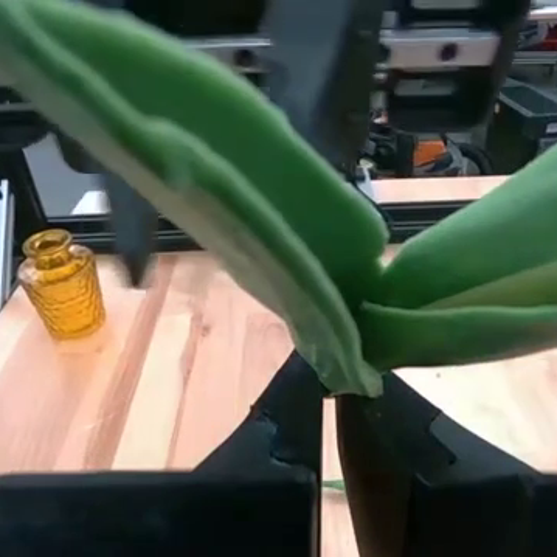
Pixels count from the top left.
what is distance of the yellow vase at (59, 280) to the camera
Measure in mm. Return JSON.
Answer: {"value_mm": 480}
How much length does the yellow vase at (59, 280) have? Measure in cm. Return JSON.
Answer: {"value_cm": 11.1}
